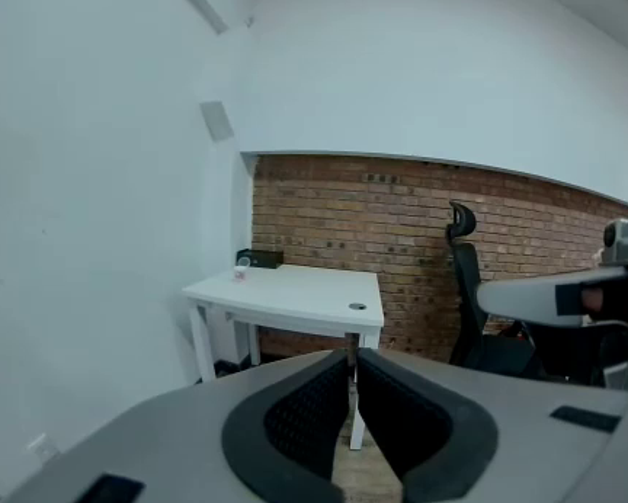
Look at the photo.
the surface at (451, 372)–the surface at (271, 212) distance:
134 centimetres
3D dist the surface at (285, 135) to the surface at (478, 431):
126 centimetres
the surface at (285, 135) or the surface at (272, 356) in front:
The surface at (285, 135)
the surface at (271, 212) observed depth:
134 centimetres
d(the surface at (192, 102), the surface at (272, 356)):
162 centimetres
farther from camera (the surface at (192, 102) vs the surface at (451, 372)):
The surface at (192, 102)
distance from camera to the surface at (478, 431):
4 centimetres
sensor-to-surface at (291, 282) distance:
102 centimetres
